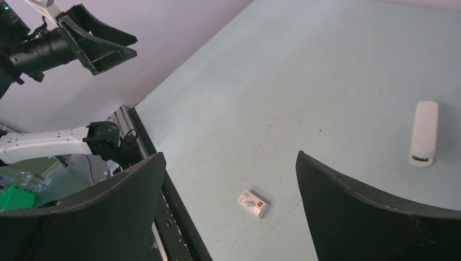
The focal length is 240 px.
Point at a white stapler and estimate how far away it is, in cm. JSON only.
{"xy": [424, 133], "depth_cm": 34.8}
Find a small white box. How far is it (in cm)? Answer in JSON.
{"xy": [254, 203], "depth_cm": 43.8}
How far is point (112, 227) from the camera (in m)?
0.081
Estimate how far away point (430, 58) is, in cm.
45.4
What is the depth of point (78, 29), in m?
0.383
